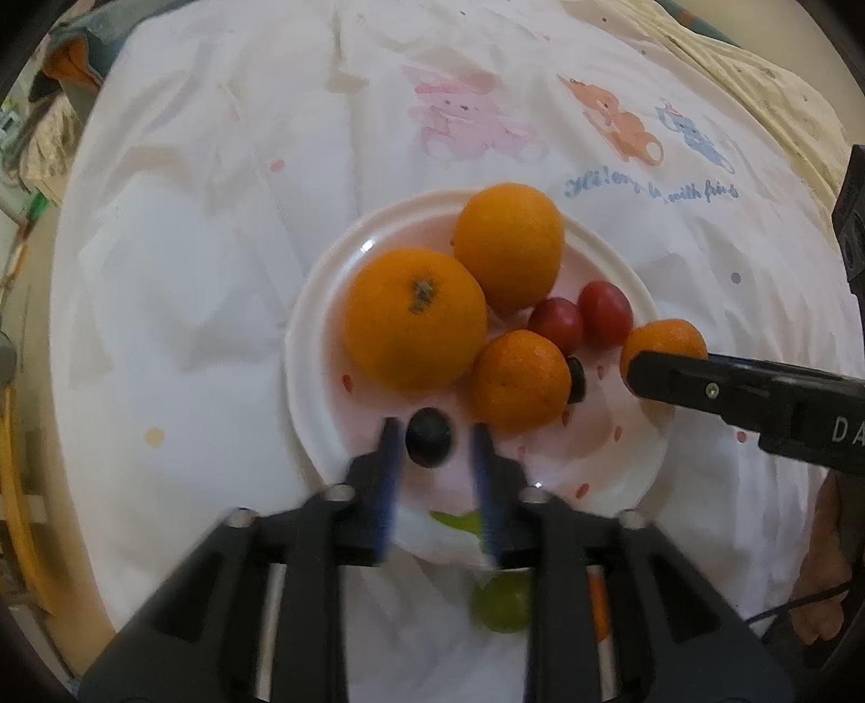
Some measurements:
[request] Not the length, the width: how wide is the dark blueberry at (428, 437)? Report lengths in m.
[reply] 0.019 metres
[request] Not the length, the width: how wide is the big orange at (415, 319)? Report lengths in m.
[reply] 0.060 metres
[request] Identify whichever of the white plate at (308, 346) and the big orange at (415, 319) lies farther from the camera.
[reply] The white plate
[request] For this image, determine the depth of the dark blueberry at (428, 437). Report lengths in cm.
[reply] 11.9 centimetres
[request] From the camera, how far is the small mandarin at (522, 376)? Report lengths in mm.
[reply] 133 millimetres
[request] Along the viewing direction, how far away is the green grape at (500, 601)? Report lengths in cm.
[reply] 11.3 centimetres
